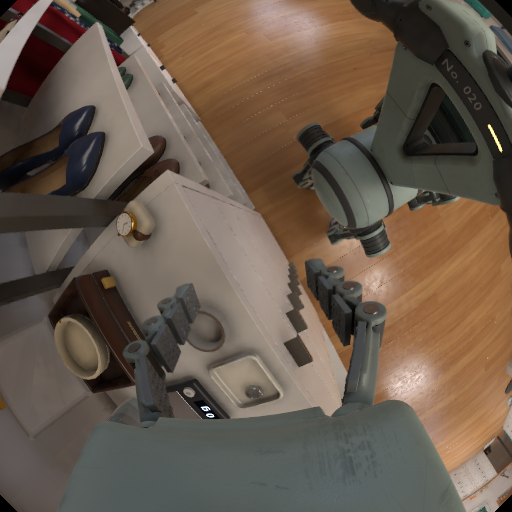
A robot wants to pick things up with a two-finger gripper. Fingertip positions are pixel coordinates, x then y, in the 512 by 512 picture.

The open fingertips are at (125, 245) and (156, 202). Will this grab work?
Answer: Yes

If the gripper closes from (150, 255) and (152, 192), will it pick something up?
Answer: No

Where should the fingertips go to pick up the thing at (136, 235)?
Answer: [[139, 254], [140, 193]]

